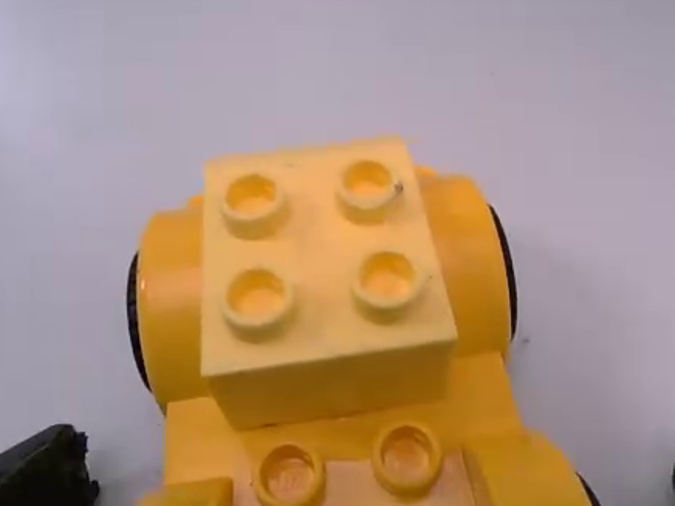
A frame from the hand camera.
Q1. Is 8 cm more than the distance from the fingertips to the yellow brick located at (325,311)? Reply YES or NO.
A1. YES

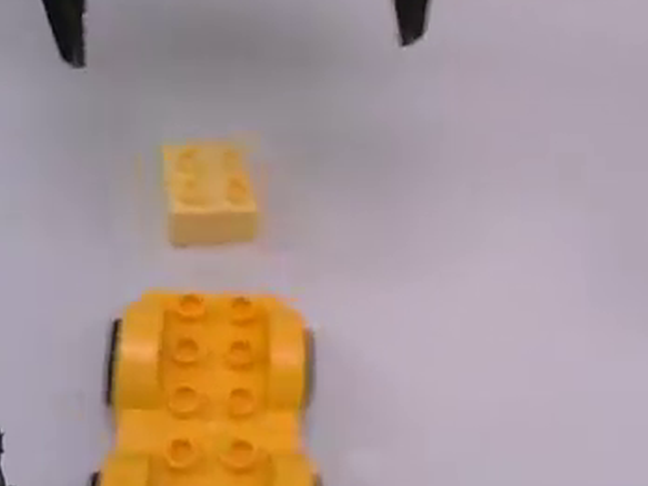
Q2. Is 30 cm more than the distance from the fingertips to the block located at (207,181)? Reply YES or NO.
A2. YES

